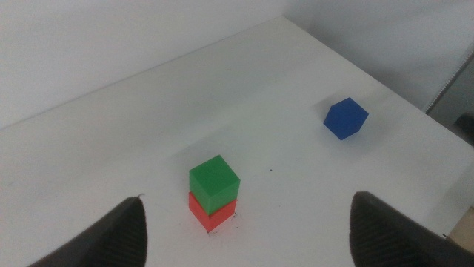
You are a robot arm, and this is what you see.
Find which of the blue cube at (346, 118) and the green cube at (215, 179) lies farther from the camera.
the blue cube
Compute the norm of the vector from the blue cube at (346, 118) to the red cube at (210, 222).
0.312 m
Tell me the distance from the camera to the red cube at (210, 222).
0.481 m
Please work out how wide the blue cube at (346, 118) is.
0.072 m
